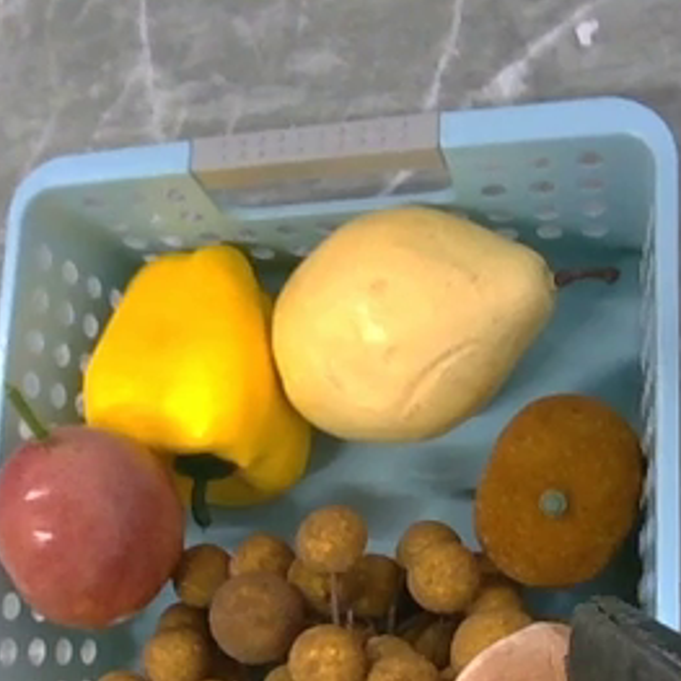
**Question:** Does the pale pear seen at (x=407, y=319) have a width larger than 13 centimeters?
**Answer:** No.

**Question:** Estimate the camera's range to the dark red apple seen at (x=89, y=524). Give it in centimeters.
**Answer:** 29.4

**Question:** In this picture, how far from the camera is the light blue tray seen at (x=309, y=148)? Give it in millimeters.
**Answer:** 308

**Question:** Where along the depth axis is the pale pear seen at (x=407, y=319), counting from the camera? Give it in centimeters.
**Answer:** 30.0

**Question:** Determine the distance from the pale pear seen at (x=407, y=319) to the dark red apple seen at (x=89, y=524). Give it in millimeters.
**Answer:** 110

